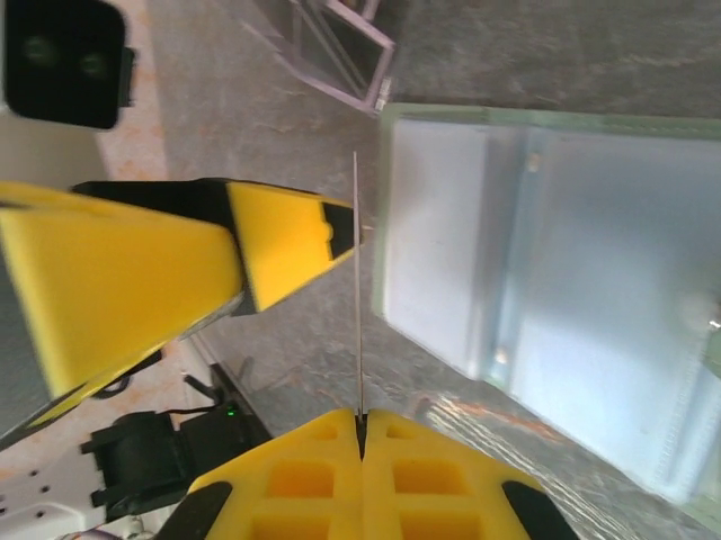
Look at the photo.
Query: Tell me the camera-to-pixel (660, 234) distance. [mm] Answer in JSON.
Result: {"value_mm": 108}
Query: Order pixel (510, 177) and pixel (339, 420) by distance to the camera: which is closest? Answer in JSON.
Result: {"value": "pixel (339, 420)"}
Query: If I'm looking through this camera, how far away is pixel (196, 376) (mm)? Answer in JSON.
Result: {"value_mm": 626}
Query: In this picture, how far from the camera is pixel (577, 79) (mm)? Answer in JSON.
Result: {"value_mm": 130}
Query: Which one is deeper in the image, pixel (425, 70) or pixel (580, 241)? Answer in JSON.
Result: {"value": "pixel (425, 70)"}
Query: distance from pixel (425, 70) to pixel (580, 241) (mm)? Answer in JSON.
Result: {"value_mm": 96}
